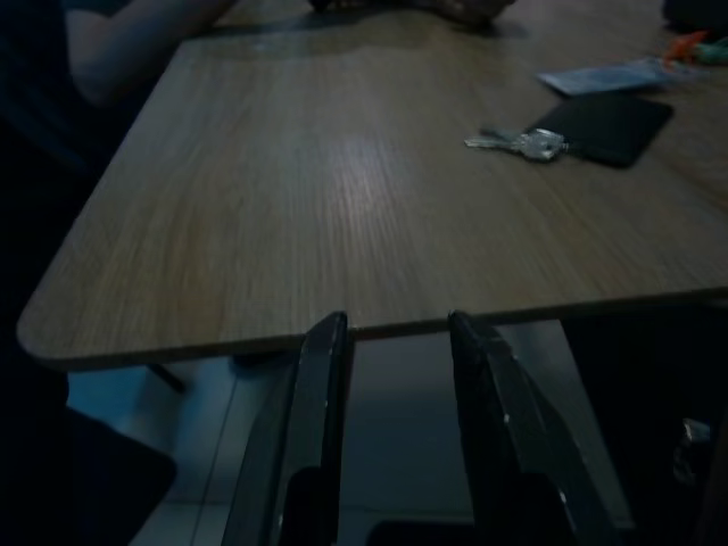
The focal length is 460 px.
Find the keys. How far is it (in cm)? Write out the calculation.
Position in the image: (522, 142)
Endpoints: (466, 145), (568, 145)
Size in pixels = 568 - 466 = 102 px
Actual size ≈ 6.0 cm
Depth = focal length * actual size / size in pixels = 460 * 6.0 / 102 = 27.1 cm
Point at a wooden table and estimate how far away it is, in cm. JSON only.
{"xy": [284, 226], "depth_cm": 23.2}
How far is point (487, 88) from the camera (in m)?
0.342
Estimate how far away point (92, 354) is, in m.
0.183
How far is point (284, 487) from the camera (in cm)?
6.3
